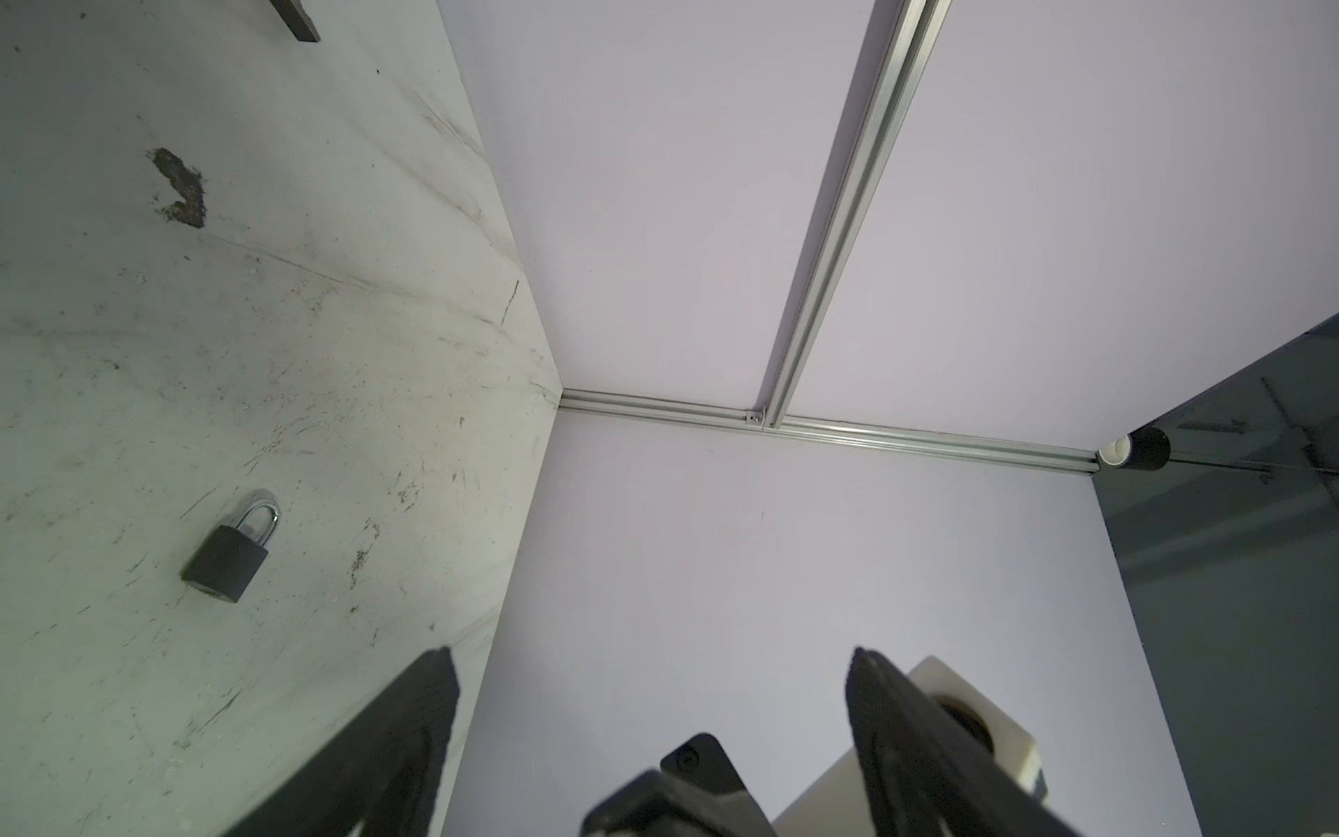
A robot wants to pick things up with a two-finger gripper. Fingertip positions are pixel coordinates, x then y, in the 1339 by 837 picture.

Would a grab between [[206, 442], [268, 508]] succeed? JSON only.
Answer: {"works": false, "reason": "misses"}

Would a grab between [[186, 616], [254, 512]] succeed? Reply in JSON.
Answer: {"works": true}

